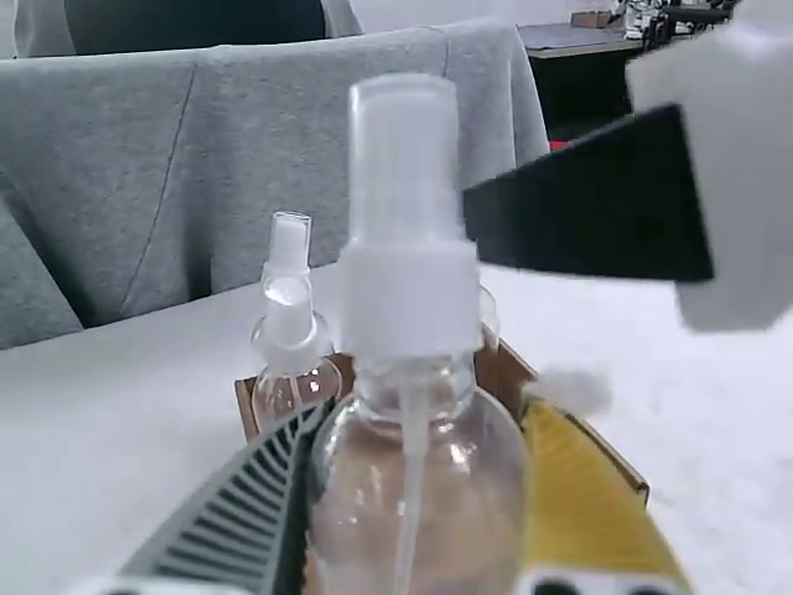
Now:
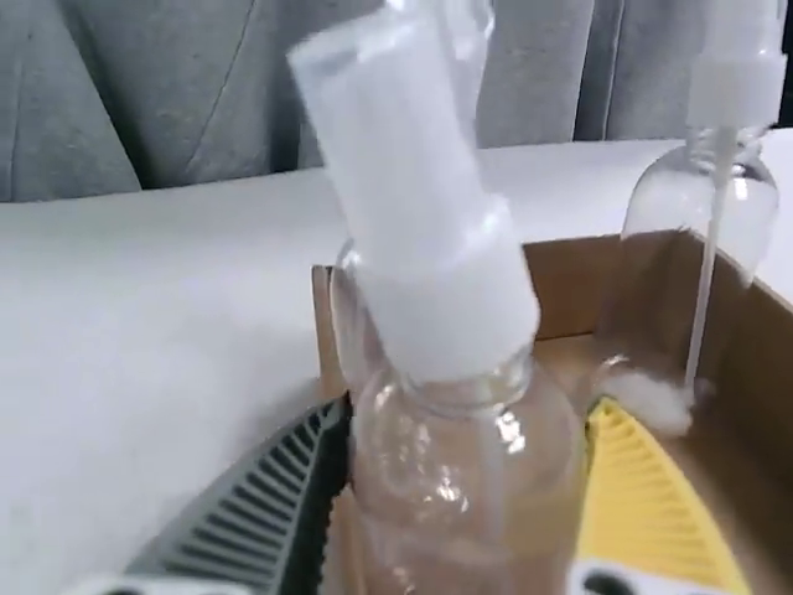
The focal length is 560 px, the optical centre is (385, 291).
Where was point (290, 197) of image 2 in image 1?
[208, 323]
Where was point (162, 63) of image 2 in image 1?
[96, 236]
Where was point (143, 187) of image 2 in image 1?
[85, 327]
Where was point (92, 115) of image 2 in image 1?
[41, 281]
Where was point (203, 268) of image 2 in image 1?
[147, 391]
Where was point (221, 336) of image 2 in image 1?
[167, 442]
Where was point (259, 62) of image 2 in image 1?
[172, 226]
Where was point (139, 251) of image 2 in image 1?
[94, 385]
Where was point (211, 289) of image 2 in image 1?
[155, 407]
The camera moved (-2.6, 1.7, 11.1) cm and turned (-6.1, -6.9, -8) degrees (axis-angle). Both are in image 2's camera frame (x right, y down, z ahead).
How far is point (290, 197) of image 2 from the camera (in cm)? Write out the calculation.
Match in image 1: (208, 323)
Lens distortion: small
With the camera's turn undone = (208, 323) rotated by (6.1, 6.9, 8) degrees = (281, 244)
Shift in y = 244 - 197 = 47 px
Pixels from centre = 244 - 291 = -47 px
Depth = (focal length × move down - pixels from centre × move ahead) / shift = (560 × 1.7 - (-47) × 11.1) / 47 = (952 - (-521.7)) / 47 = 1473.7 / 47 = 31.4 cm
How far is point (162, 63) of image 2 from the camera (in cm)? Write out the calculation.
Match in image 1: (96, 236)
Lens distortion: small
With the camera's turn undone = (96, 236) rotated by (6.1, 6.9, 8) degrees = (186, 145)
Shift in y = 145 - 63 = 82 px
Pixels from centre = 145 - 291 = -146 px
Depth = (focal length × move down - pixels from centre × move ahead) / shift = (560 × 1.7 - (-146) × 11.1) / 82 = (952 - (-1620.6)) / 82 = 2572.6 / 82 = 31.4 cm
